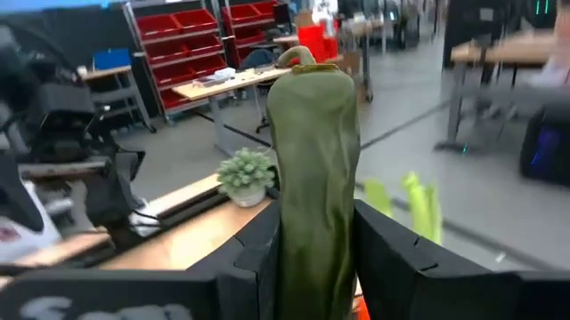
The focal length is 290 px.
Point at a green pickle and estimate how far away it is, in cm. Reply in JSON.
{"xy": [311, 169], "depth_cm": 9.1}
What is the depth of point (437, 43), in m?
6.018
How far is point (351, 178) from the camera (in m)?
0.095
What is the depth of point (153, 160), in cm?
321.6
